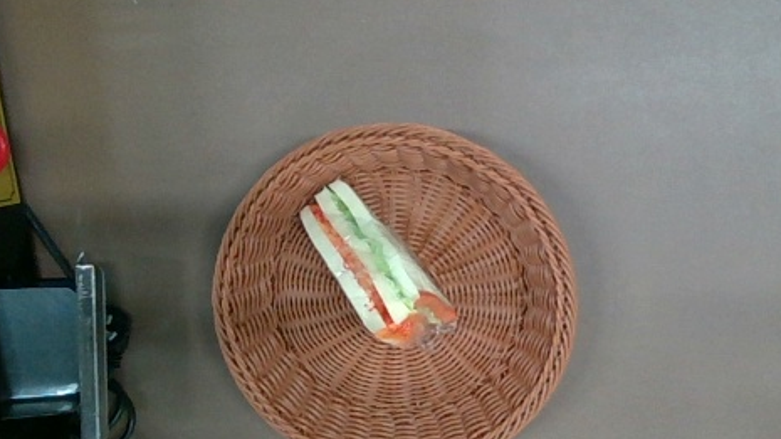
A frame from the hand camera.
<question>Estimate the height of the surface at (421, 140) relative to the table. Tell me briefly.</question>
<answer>The surface at (421, 140) is 5.7 centimetres above the table.</answer>
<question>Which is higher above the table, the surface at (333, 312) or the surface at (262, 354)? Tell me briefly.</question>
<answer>The one that's higher is the surface at (262, 354).</answer>
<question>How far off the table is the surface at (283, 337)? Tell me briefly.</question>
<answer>Relative to the table, the height of the surface at (283, 337) is 1.5 centimetres.</answer>
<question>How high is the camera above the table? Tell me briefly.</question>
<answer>The camera is 55.9 centimetres above the table.</answer>
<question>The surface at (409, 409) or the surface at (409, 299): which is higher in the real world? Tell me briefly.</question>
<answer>Of the surface at (409, 409) and the surface at (409, 299), the surface at (409, 299) is higher.</answer>
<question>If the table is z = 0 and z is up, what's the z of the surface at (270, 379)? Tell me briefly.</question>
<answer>The surface at (270, 379) is 4.1 centimetres above the table.</answer>
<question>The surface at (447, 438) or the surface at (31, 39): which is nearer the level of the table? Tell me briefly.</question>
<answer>The one that's lower is the surface at (31, 39).</answer>
